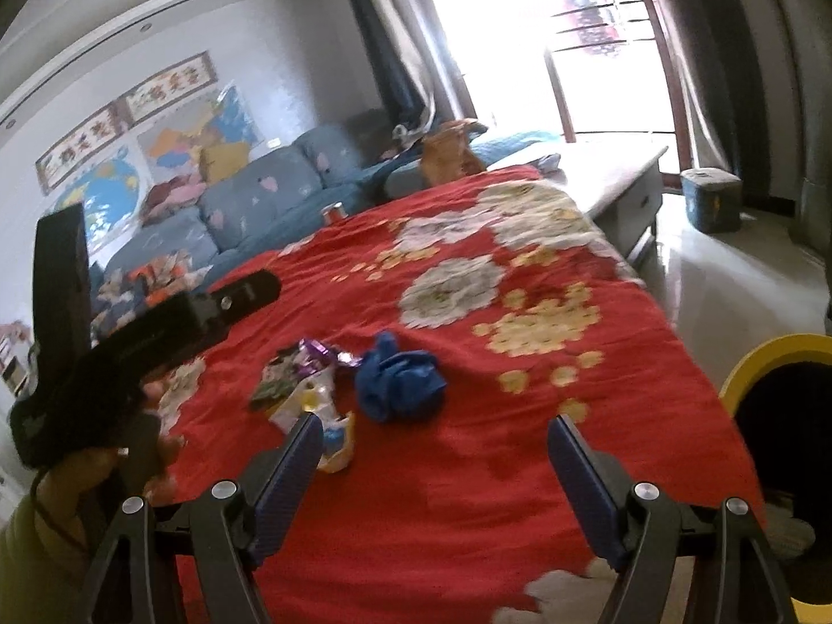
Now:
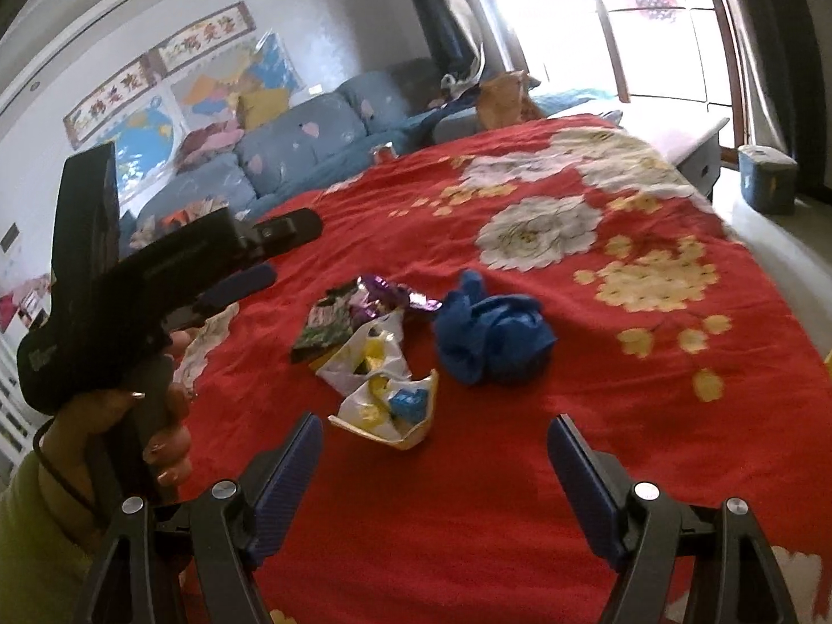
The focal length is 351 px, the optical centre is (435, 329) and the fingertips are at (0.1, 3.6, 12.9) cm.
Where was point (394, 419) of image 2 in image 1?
[322, 450]
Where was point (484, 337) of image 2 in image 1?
[387, 386]
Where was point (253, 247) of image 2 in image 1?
[213, 326]
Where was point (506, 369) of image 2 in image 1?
[405, 410]
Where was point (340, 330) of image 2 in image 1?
[287, 384]
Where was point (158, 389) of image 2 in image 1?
[142, 443]
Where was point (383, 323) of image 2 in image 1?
[317, 378]
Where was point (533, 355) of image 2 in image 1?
[425, 398]
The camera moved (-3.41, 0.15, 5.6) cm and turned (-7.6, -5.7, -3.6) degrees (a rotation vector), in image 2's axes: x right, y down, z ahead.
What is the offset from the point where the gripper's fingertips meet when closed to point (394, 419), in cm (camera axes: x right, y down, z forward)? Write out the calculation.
Match in image 1: (322, 450)
Lens distortion: too large to triangulate
Depth ≈ 16.2 cm
Right of the camera = (x - centre x) · depth / focal length = (394 - 435) · 16.2 / 351 = -1.9 cm
Down from the camera = (y - centre y) · depth / focal length = (419 - 329) · 16.2 / 351 = 4.2 cm
Offset = (right, down, depth) - fingertips = (-1.9, 4.2, 16.2) - (0.1, 3.6, 12.9) = (-2.0, 0.6, 3.3) cm
Is that point where the fingertips would close? no
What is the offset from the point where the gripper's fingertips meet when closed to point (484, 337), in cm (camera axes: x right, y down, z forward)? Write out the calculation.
Match in image 1: (387, 386)
Lens distortion: small
Corrected for the turn = (387, 386) rotated by (7.6, 5.7, 3.6) degrees = (421, 337)
Parallax in x = 421 - 484 = -63 px
Pixels from centre = 421 - 435 = -14 px
Depth = (focal length · move right - pixels from centre · move ahead) / parallax = (351 · (-3.41) - (-14) · 5.6) / (-63) = (-1196.91 - (-78.4)) / (-63) = -1118.51 / (-63) = 17.8 cm
Right of the camera = (x - centre x) · depth / focal length = (484 - 435) · 17.8 / 351 = 2.5 cm
Down from the camera = (y - centre y) · depth / focal length = (337 - 329) · 17.8 / 351 = 0.4 cm
Offset = (right, down, depth) - fingertips = (2.5, 0.4, 17.8) - (0.1, 3.6, 12.9) = (2.4, -3.2, 4.9) cm
Is that point where the fingertips would close? no
